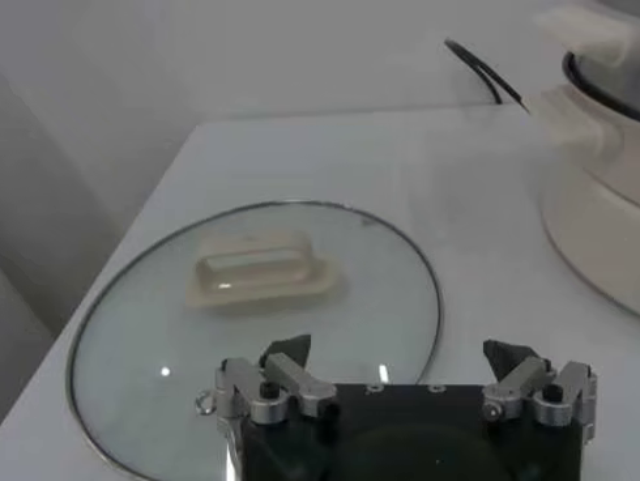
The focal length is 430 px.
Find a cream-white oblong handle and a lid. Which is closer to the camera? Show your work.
Cream-white oblong handle: pixel (580, 132), depth: about 28.9 cm
Lid: pixel (331, 272), depth: about 33.4 cm
Comparison: 28.9 < 33.4
Closer: cream-white oblong handle
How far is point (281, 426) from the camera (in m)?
0.144
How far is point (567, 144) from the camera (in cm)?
29.4
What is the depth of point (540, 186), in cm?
47.5
